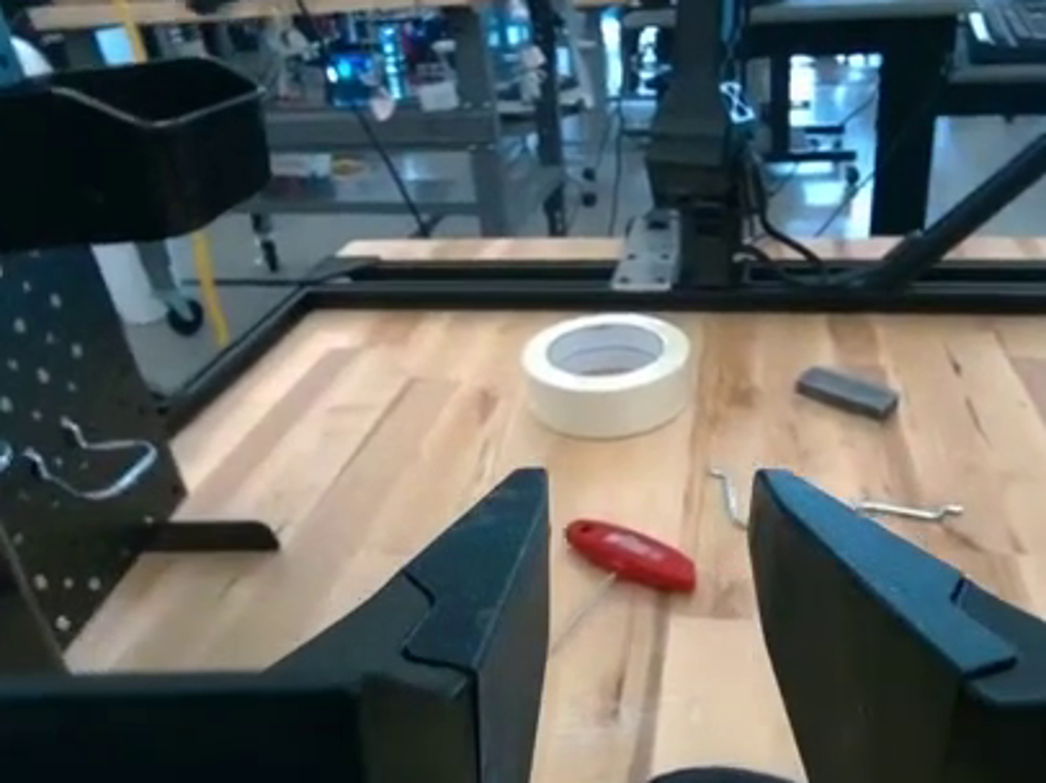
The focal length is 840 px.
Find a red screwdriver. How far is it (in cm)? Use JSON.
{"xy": [629, 555], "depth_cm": 42.8}
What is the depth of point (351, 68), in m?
2.340
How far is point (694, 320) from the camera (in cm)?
70.2
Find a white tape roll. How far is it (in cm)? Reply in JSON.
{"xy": [606, 361], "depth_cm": 60.3}
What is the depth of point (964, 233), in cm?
65.8
